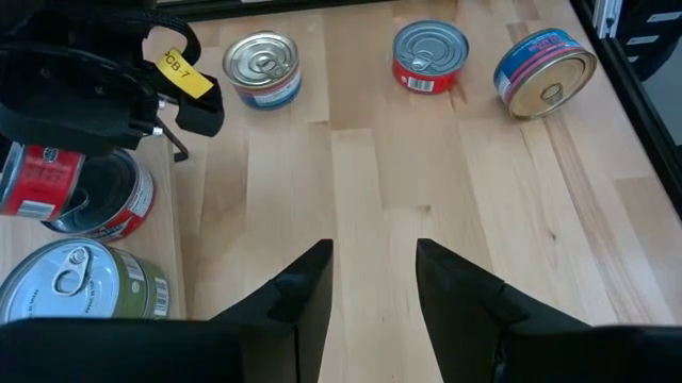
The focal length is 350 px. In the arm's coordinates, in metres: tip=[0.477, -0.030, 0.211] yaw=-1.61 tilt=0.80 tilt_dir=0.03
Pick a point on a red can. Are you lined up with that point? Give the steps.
Red can: pixel (41, 169)
Spot straight below the gripper: (374, 323)
Error right in the image ~ -0.201 m
Error up in the image ~ 0.074 m
Image right, in the arm's axes = (cos(yaw), sin(yaw)) = (cos(-1.61), sin(-1.61)) = (-0.039, -0.999)
Image up, in the arm's axes = (-sin(yaw), cos(yaw)) = (0.999, -0.039)
Move = error right * image right + error up * image up = -0.201 * (-0.039, -0.999) + 0.074 * (0.999, -0.039) = (0.082, 0.198) m
New position = tip + move = (0.477, -0.030) + (0.082, 0.198) = (0.559, 0.168) m
Length of the move = sqrt(0.082**2 + 0.198**2) = 0.214 m
Lined up (within 0.02 m)? 0.214 >= 0.02, so no
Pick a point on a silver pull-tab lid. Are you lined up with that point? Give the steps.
Silver pull-tab lid: pixel (75, 265)
Spot straight below the gripper: (374, 323)
Error right in the image ~ -0.201 m
Error up in the image ~ 0.027 m
Image right, in the arm's axes = (cos(yaw), sin(yaw)) = (cos(-1.61), sin(-1.61)) = (-0.039, -0.999)
Image up, in the arm's axes = (-sin(yaw), cos(yaw)) = (0.999, -0.039)
Move = error right * image right + error up * image up = -0.201 * (-0.039, -0.999) + 0.027 * (0.999, -0.039) = (0.035, 0.200) m
New position = tip + move = (0.477, -0.030) + (0.035, 0.200) = (0.512, 0.170) m
Length of the move = sqrt(0.035**2 + 0.200**2) = 0.203 m
Lined up (within 0.02 m)? 0.203 >= 0.02, so no
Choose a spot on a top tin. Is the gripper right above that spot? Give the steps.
Top tin: pixel (429, 43)
Spot straight below the gripper: (374, 323)
Error right in the image ~ 0.075 m
Error up in the image ~ 0.297 m
Image right, in the arm's axes = (cos(yaw), sin(yaw)) = (cos(-1.61), sin(-1.61)) = (-0.039, -0.999)
Image up, in the arm's axes = (-sin(yaw), cos(yaw)) = (0.999, -0.039)
Move = error right * image right + error up * image up = 0.075 * (-0.039, -0.999) + 0.297 * (0.999, -0.039) = (0.294, -0.087) m
New position = tip + move = (0.477, -0.030) + (0.294, -0.087) = (0.771, -0.117) m
Length of the move = sqrt(0.294**2 + (-0.087)**2) = 0.307 m
Lined up (within 0.02 m)? 0.307 >= 0.02, so no
